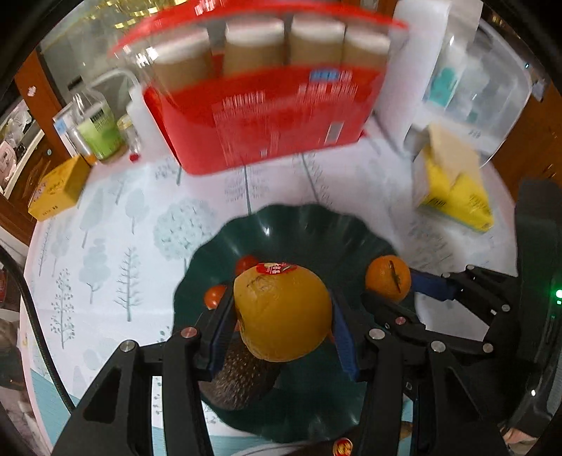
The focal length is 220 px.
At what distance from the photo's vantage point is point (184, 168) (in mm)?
270

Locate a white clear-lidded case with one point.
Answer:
(467, 70)

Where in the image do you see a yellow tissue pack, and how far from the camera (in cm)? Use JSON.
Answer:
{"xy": [455, 189], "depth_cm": 20.5}

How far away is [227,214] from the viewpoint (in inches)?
9.93

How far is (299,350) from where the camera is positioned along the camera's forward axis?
93mm

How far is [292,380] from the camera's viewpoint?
6.68 inches

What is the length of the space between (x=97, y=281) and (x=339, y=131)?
394 mm

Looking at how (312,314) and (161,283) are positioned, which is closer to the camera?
(312,314)

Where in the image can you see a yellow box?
(54, 191)

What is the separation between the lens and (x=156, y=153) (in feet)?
0.997

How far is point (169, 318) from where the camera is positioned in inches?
7.80

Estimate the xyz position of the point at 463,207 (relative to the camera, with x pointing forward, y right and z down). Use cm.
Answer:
(20.7, 24.2, -4.0)

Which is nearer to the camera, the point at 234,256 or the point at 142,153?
the point at 234,256

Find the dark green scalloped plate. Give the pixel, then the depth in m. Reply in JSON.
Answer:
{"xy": [281, 228], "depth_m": 0.225}

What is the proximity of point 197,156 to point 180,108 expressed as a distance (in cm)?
7.9

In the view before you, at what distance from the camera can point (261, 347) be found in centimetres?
9.0

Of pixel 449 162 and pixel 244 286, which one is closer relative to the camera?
pixel 244 286

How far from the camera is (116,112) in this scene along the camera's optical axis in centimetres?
25.2

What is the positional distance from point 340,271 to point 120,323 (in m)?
0.262

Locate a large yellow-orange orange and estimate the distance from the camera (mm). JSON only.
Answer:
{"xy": [283, 314], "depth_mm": 88}

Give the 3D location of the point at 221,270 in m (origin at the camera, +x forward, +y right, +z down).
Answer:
(0.208, -0.058, 0.033)

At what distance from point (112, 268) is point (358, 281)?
301 millimetres
